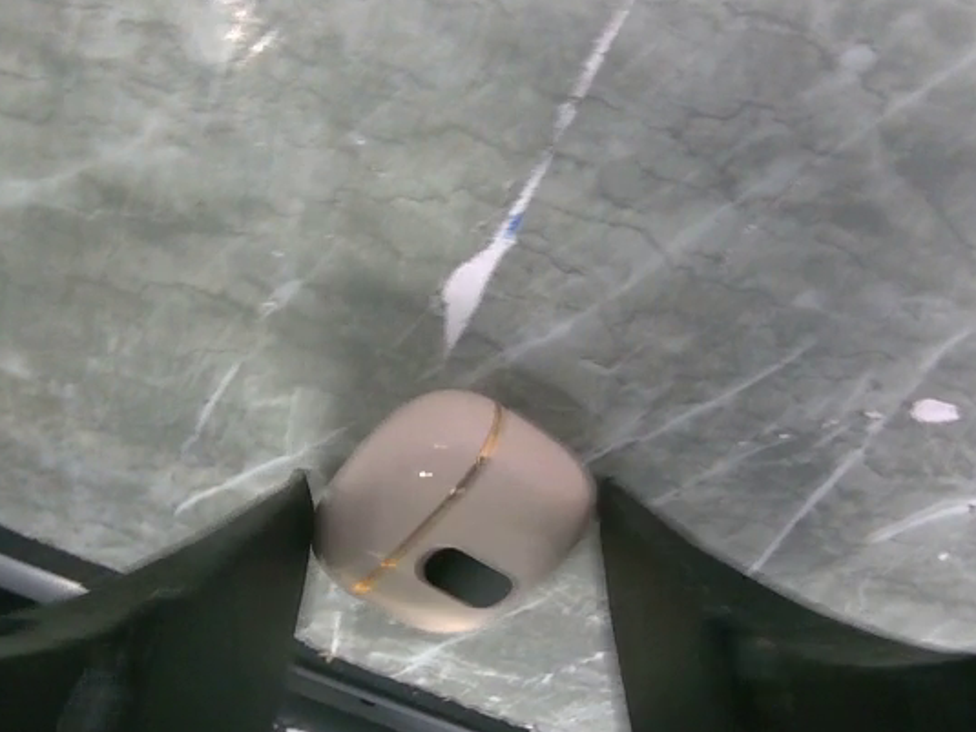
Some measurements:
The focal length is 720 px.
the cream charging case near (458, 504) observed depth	123 millimeters
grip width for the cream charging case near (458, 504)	42 millimeters
